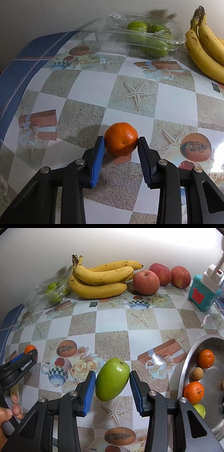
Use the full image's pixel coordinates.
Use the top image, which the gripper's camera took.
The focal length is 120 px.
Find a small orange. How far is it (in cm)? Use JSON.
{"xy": [121, 146], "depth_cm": 11.3}
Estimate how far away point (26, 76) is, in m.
0.22
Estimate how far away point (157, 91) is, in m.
0.17
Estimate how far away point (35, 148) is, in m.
0.14
